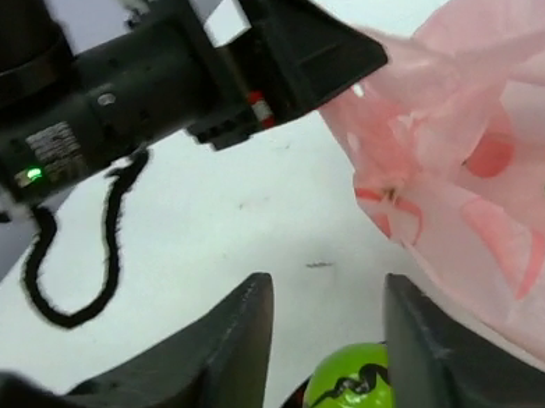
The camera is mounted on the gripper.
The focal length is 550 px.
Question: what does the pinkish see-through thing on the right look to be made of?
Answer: thin plastic

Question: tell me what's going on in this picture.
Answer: a black robot arm with a gripper is by a pinkish plastic bag on a white surface, while a shiny green round object sits near the dark fingers at the bottom of the view.

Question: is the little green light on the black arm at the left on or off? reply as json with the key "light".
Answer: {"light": "on"}

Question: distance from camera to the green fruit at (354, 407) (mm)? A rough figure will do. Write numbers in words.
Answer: Three hundred twelve millimetres.

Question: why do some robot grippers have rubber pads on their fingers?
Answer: the rubber adds grip so things don't slip out as easily.

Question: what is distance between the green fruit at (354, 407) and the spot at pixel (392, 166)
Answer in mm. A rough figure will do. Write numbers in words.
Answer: One hundred sixty-two millimetres.

